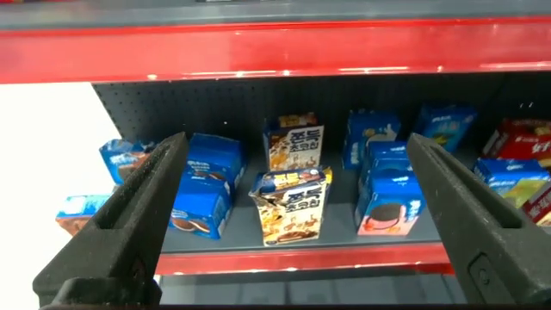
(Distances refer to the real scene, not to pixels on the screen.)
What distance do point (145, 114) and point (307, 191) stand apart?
422 millimetres

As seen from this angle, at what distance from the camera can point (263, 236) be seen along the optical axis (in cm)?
48.9

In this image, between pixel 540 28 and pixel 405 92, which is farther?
pixel 405 92

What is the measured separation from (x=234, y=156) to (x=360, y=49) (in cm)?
37.4

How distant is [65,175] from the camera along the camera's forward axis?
657mm

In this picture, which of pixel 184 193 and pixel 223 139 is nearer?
pixel 184 193

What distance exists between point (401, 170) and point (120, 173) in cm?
54.7

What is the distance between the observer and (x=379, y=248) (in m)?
0.518

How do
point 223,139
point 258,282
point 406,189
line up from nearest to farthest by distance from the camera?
point 406,189 → point 223,139 → point 258,282

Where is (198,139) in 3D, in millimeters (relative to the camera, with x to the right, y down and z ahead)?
(-146, -42, 575)

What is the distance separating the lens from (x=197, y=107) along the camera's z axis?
617 mm

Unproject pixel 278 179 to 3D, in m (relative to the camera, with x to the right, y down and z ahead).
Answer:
(0.012, 0.029, 0.431)

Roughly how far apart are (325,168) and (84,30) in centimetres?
34.0

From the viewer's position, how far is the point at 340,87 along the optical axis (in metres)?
0.582

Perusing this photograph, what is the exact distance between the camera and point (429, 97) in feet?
1.975

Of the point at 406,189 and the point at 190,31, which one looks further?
the point at 406,189

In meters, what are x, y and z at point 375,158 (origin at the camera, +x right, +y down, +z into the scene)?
(0.181, -0.003, 0.488)

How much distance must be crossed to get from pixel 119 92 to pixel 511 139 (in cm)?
80.2

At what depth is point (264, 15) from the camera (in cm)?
21.2

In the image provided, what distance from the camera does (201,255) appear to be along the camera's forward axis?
52.0 cm

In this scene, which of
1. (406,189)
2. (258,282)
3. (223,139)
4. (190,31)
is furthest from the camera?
(258,282)

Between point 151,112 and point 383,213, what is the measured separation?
516mm

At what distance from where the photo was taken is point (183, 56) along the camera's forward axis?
219mm
